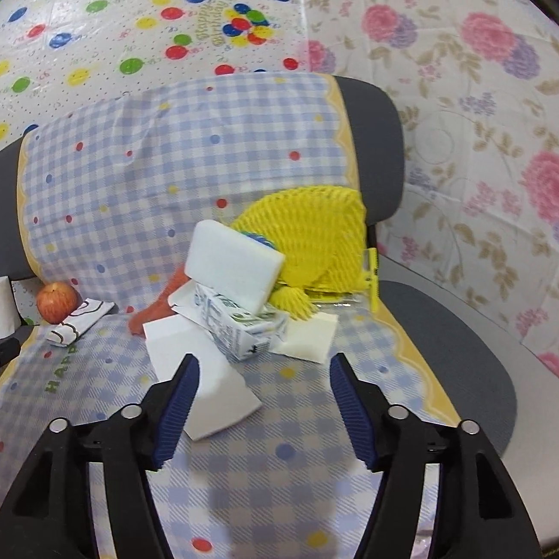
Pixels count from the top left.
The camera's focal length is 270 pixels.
To find the apple at (58, 299) in a copy of this photo rotated 180 degrees, should you look on the left or right? Right.
Which half of the photo should I crop off to remove the apple at (58, 299), left or right? Left.
